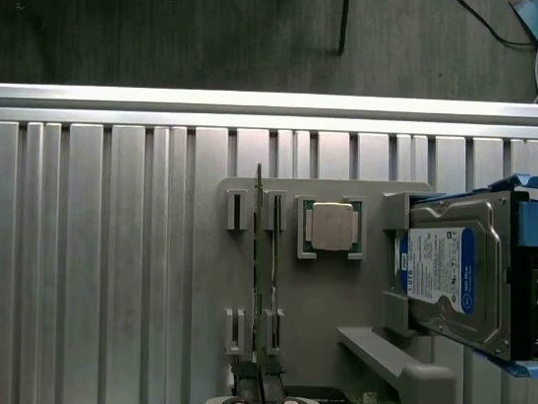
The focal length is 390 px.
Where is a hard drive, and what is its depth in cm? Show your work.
Location: (467, 278)
Edges: (470, 195), (470, 345)
Span in pixels = 345 - 195 = 150 px
True span ≈ 10.1 cm
Distance from the camera = focal length · true span / span in pixels = 390 · 10.1 / 150 = 26.3 cm
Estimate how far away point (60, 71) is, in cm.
118.4
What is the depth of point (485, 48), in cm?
130.2
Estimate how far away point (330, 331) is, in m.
0.369
